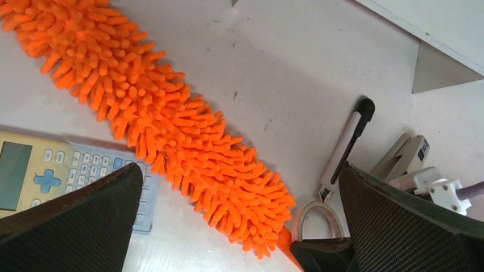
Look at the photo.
Question: Should the TCP slide left or right to align with the calculator?
Answer: left

Question: Say the depth of the calculator. Answer in centimeters. Round it.
Answer: approx. 29 cm

